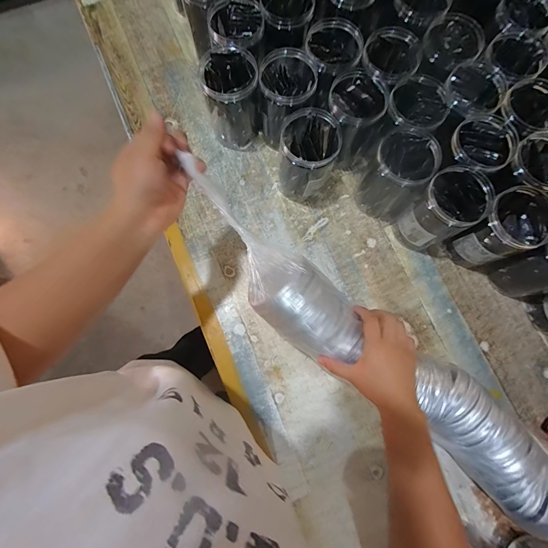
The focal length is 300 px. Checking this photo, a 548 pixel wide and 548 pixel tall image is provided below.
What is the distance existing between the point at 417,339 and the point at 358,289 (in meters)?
0.139

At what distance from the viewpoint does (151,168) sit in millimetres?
299

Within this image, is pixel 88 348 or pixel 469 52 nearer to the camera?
pixel 469 52

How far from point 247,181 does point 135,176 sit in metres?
0.336

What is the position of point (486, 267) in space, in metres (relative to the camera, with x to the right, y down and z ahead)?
(0.399, -0.012, 0.566)

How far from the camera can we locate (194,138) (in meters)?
0.618

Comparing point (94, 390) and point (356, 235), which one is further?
point (356, 235)

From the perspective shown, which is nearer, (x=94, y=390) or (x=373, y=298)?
(x=94, y=390)

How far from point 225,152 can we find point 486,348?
24.31 inches

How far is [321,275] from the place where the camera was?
1.355ft

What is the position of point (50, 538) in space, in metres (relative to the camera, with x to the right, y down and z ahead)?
(-0.108, 0.128, 0.146)

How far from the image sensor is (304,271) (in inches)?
15.44

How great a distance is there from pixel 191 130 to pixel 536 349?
0.777 meters

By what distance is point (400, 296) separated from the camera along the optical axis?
22.16 inches

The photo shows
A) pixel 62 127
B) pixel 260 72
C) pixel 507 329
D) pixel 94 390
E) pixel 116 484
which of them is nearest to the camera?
pixel 116 484

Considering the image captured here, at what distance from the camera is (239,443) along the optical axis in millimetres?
325

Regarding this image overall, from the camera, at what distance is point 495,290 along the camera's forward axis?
565 mm

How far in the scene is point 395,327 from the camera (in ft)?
1.368

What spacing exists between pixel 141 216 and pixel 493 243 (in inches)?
20.11

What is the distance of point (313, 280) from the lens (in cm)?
39.8

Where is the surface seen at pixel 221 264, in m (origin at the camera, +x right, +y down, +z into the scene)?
(-0.100, -0.018, 0.572)

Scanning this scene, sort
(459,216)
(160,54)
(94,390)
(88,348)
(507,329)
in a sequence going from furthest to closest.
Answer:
(88,348) > (160,54) > (507,329) > (459,216) > (94,390)

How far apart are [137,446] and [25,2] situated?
7.405 ft
